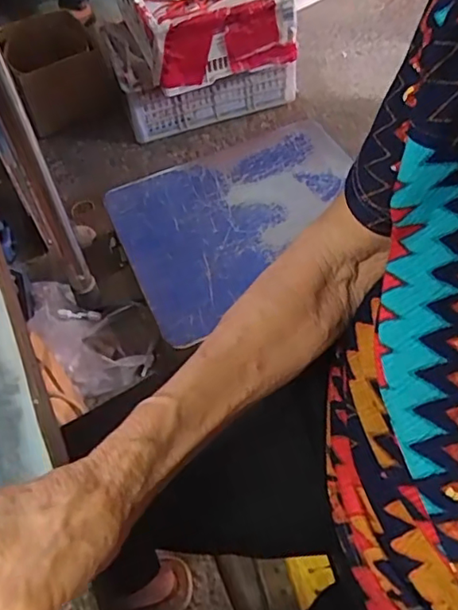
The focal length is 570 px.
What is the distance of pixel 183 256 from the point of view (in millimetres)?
1065

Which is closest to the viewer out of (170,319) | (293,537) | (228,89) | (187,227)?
(293,537)

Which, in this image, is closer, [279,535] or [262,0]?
[279,535]

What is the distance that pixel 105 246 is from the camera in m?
1.242

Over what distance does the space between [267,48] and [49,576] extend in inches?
48.35

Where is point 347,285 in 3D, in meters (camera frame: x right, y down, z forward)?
(0.072, -0.013, 0.351)

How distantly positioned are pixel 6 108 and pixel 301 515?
615mm

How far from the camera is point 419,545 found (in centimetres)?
32.1

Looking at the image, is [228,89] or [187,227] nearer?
[187,227]

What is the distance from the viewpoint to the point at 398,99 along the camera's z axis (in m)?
0.272

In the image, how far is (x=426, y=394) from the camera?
291 mm

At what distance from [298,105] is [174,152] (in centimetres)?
35.9

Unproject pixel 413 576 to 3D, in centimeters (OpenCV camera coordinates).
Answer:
(9.5, 13.7, 31.8)

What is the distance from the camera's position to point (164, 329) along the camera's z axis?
3.243 feet

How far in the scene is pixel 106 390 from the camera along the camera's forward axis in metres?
1.052

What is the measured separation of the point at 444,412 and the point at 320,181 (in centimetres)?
90.8

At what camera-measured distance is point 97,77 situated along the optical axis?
1415mm

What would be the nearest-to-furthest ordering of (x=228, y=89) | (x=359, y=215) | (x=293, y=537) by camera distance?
(x=359, y=215) → (x=293, y=537) → (x=228, y=89)

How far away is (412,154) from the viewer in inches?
10.01

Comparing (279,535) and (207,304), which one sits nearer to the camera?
(279,535)

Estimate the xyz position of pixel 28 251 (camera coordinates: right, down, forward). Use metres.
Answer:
(-0.468, -0.128, 1.309)

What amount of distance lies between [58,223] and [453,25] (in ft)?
2.546

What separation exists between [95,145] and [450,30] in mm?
1379
